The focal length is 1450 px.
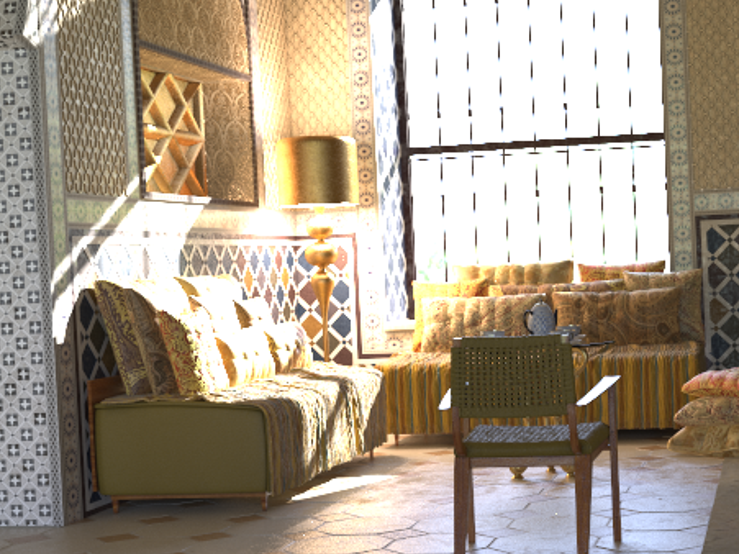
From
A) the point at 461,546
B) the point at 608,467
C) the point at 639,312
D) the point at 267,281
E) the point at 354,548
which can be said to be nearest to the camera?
the point at 461,546

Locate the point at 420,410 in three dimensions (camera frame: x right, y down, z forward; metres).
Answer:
(0.45, 1.17, 12.75)

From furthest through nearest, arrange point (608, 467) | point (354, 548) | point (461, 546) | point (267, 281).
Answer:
point (267, 281) > point (608, 467) > point (354, 548) > point (461, 546)

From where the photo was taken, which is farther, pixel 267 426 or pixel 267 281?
pixel 267 281

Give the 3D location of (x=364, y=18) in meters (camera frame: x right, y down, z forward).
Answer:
(-0.04, -2.51, 14.22)

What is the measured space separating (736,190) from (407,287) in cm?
366

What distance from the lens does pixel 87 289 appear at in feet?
33.4

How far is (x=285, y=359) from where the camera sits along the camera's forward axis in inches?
456

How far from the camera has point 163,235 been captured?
11410mm

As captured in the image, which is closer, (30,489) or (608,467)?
(30,489)

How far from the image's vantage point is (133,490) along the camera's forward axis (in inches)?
391

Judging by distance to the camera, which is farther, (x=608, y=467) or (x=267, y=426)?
(x=608, y=467)

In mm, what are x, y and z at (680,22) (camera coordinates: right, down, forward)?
(2908, -2387, 13379)

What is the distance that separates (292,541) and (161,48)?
455cm

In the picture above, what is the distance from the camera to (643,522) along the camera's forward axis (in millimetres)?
8505

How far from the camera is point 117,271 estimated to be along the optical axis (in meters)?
10.6

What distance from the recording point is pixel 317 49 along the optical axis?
1436 cm

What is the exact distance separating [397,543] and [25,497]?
275 cm

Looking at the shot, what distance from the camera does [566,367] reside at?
730 cm

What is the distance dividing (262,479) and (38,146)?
2.59 metres

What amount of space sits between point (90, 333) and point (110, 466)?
0.93 meters

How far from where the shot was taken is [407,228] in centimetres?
1513

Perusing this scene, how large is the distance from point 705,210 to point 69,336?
6.25 metres
